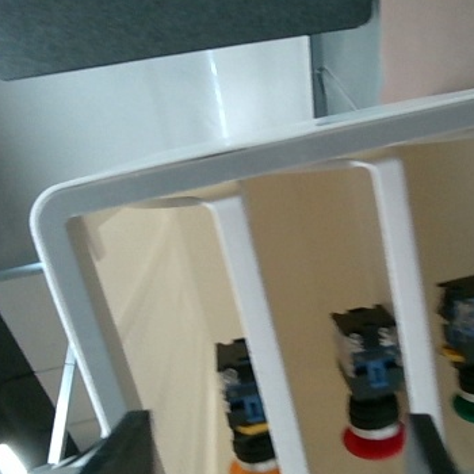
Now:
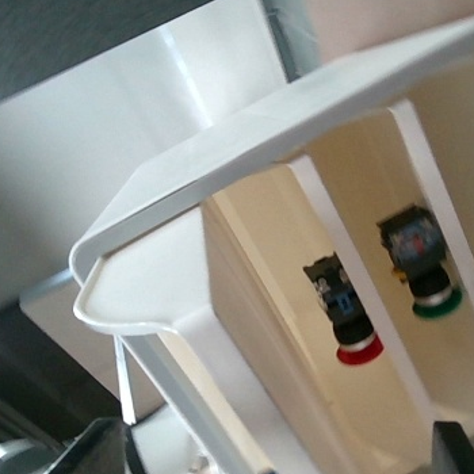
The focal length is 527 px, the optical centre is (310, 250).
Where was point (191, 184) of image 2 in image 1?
[237, 152]
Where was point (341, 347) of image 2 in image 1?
[352, 428]
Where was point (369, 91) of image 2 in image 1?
out of view
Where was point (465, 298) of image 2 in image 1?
out of view
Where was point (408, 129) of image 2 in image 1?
out of view
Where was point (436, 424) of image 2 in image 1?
on the gripper
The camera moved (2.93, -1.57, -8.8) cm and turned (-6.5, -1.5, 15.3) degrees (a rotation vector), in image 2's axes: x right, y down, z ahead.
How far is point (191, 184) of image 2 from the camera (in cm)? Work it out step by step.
Match in image 1: (237, 152)
Lens distortion: small
Corrected for the turn = (237, 152) rotated by (6.5, 1.5, -15.3) degrees = (217, 111)
Parallax in y = 111 - 184 = -73 px
Pixels from centre = 111 - 250 = -139 px
Depth = (focal length · move down - pixels from centre · move ahead) / parallax = (527 · (-1.57) - (-139) · (-8.8)) / (-73) = (-827.39 - 1223.2) / (-73) = -2050.59 / (-73) = 28.1 cm
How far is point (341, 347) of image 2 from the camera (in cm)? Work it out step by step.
Match in image 1: (352, 428)
Lens distortion: small
Corrected for the turn = (352, 428) rotated by (6.5, 1.5, -15.3) degrees = (401, 346)
Parallax in x = 401 - 341 = 60 px
Pixels from centre = 401 - 310 = 91 px
Depth = (focal length · move right - pixels from centre · move ahead) / parallax = (527 · 2.93 - 91 · (-8.8)) / 60 = (1544.11 - (-800.8)) / 60 = 2344.91 / 60 = 39.1 cm
